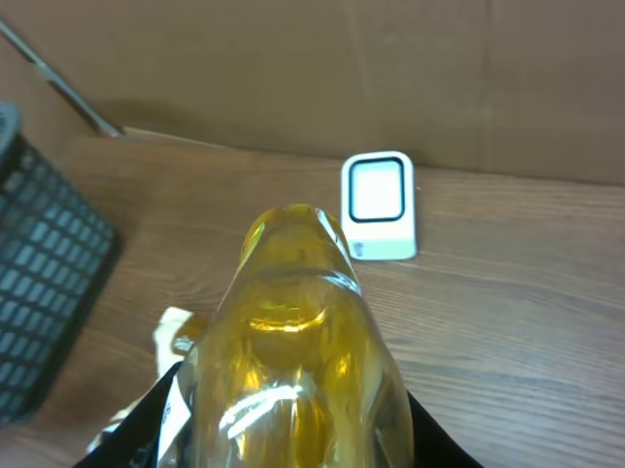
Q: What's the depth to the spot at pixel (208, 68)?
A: Around 630 millimetres.
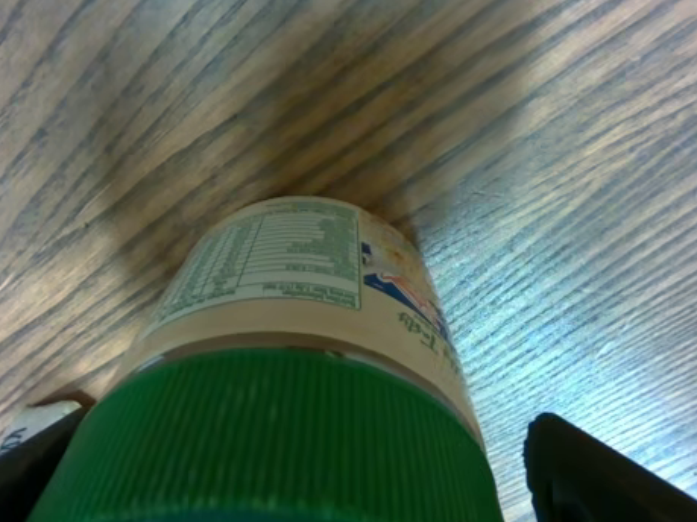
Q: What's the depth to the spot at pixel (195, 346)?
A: Around 66 millimetres.
